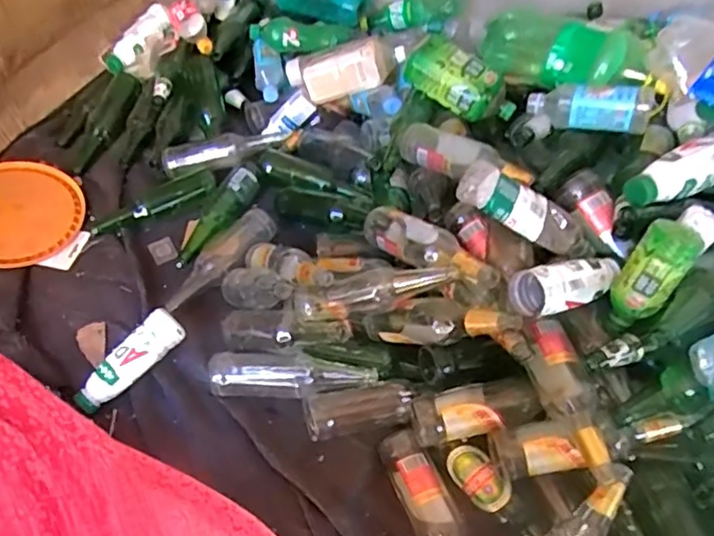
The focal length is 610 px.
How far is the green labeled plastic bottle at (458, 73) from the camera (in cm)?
109.3
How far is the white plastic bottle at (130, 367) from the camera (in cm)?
98.4
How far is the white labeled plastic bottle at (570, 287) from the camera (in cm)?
81.6
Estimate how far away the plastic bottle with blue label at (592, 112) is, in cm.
91.6
